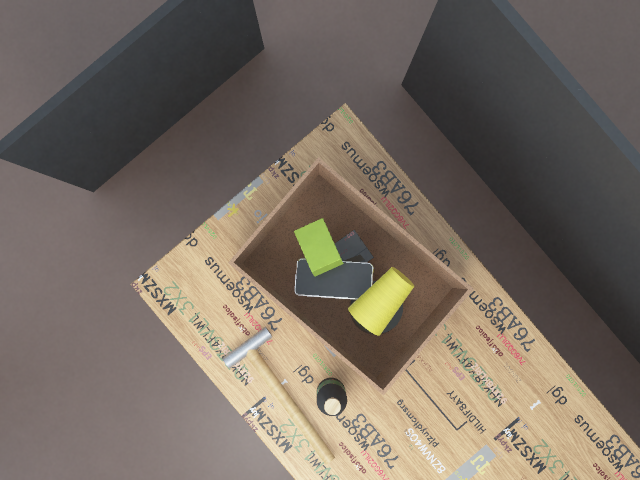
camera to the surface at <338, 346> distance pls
Around 6.7 feet.
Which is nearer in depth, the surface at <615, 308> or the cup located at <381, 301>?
The cup located at <381, 301>.
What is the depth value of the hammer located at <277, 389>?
Around 6.7 feet.
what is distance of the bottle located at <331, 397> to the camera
Around 6.1 feet.
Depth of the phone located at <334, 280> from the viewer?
Around 6.3 feet.
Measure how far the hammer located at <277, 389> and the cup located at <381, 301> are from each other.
Around 1.1 feet.
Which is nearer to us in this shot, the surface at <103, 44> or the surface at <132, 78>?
The surface at <132, 78>.
